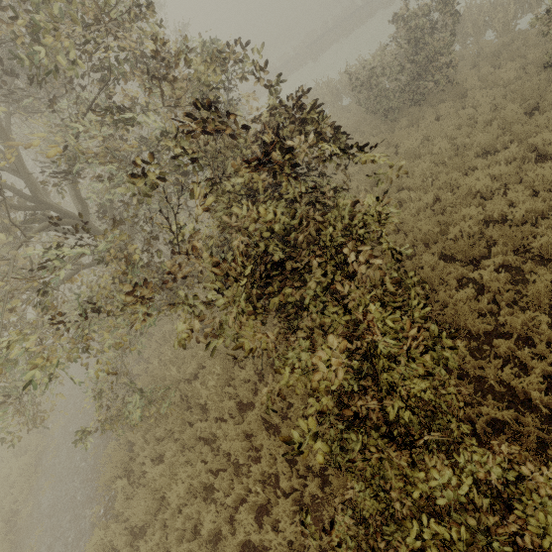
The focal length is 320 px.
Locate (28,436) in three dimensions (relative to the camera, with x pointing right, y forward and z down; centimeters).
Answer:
(-1027, 1290, 661)

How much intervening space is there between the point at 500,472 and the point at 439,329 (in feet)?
10.8

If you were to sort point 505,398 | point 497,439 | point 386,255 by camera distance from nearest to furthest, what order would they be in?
1. point 386,255
2. point 497,439
3. point 505,398

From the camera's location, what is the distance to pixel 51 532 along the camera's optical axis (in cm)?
915

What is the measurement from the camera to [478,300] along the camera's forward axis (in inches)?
286

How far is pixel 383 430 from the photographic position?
3.09 metres

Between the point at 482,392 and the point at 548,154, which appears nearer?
the point at 482,392

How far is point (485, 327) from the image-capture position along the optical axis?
665 cm

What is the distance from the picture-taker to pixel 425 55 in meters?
12.0

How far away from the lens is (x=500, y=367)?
6195 millimetres

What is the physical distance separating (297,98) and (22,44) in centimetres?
405

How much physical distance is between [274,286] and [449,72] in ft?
52.7

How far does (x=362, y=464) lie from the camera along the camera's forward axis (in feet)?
10.1

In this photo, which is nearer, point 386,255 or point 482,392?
point 386,255

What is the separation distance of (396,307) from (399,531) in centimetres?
209

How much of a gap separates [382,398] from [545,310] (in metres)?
5.18

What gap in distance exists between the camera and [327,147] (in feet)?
12.6

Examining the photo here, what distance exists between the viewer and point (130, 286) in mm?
3640

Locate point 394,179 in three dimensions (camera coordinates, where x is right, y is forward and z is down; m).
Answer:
(4.12, 11.15, -3.38)

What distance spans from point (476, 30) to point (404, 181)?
1058 cm

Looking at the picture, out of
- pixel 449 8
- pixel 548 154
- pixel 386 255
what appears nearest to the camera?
pixel 386 255

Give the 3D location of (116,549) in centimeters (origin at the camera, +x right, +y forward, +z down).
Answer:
(-389, 774, 661)

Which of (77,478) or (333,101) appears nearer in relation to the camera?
(77,478)
